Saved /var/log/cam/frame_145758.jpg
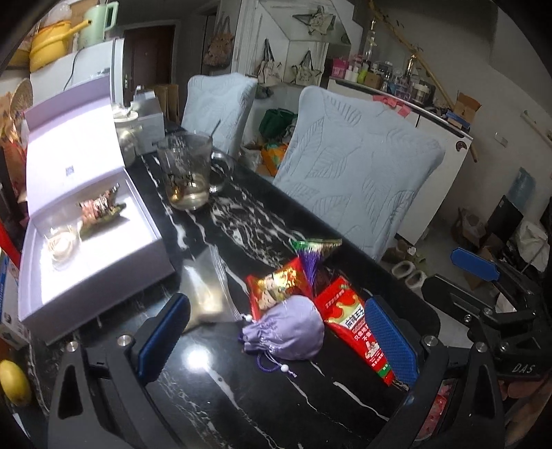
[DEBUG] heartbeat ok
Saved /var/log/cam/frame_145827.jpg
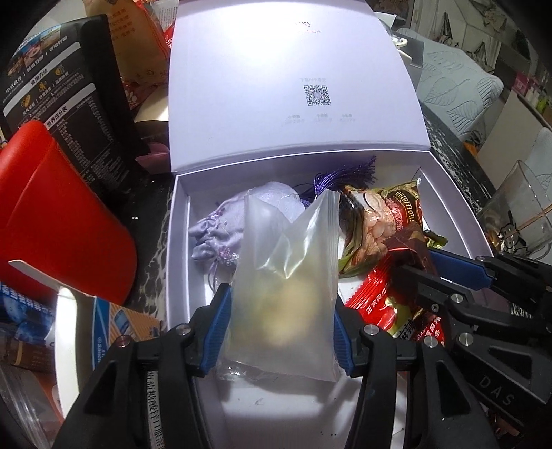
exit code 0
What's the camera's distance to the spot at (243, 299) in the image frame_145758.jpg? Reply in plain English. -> Measured from the camera, the spot at (243, 299) in the image frame_145758.jpg is 23 cm away.
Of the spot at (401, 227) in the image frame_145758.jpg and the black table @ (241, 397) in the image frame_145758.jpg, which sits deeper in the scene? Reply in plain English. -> Comparing the black table @ (241, 397) in the image frame_145758.jpg and the spot at (401, 227) in the image frame_145758.jpg, the more distant object is the spot at (401, 227) in the image frame_145758.jpg.
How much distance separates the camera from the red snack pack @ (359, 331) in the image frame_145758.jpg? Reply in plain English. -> The red snack pack @ (359, 331) in the image frame_145758.jpg has a depth from the camera of 20 cm.
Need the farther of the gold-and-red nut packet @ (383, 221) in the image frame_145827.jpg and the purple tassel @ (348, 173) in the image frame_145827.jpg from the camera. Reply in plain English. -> Given the gold-and-red nut packet @ (383, 221) in the image frame_145827.jpg and the purple tassel @ (348, 173) in the image frame_145827.jpg, the farther one from the lens is the purple tassel.
